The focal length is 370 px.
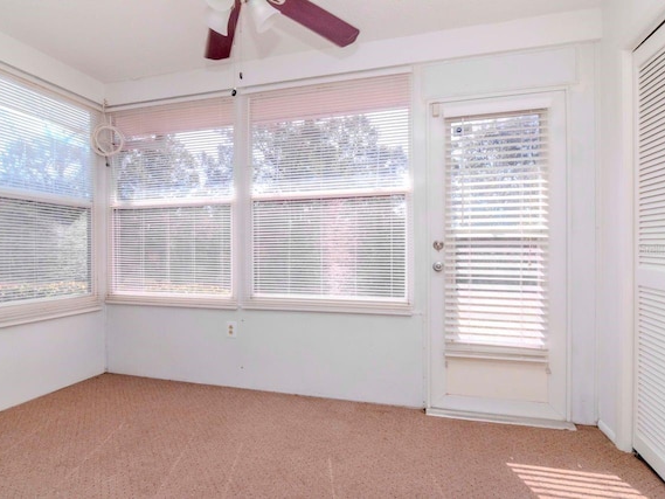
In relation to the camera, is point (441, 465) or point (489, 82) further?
point (489, 82)

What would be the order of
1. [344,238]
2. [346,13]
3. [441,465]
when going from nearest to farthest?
[441,465], [346,13], [344,238]

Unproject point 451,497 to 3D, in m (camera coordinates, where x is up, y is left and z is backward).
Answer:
(-1.04, -0.50, -1.56)

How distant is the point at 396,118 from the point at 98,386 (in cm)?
290

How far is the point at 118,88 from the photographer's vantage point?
9.71ft

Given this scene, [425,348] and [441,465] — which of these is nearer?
[441,465]

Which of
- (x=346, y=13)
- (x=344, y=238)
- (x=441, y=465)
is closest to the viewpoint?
(x=441, y=465)

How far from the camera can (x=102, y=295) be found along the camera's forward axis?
3002mm

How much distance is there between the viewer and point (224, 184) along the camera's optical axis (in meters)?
2.76

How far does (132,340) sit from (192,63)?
222 centimetres

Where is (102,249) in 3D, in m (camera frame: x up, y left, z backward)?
(0.00, 1.93, -3.02)

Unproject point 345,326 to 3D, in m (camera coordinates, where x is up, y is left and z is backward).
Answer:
(-0.53, -0.08, -2.53)

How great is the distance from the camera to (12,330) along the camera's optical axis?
234 centimetres

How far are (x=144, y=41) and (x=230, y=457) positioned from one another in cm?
258

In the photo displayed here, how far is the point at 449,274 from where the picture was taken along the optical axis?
236 cm

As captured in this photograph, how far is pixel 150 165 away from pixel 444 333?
2.56 metres

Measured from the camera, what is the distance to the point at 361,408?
2.39 m

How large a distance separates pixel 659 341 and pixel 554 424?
0.77 m

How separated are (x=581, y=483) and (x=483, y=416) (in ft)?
2.03

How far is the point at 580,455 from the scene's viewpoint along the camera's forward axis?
6.17 ft

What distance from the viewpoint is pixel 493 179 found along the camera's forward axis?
230 centimetres

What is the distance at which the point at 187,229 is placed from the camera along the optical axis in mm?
2845
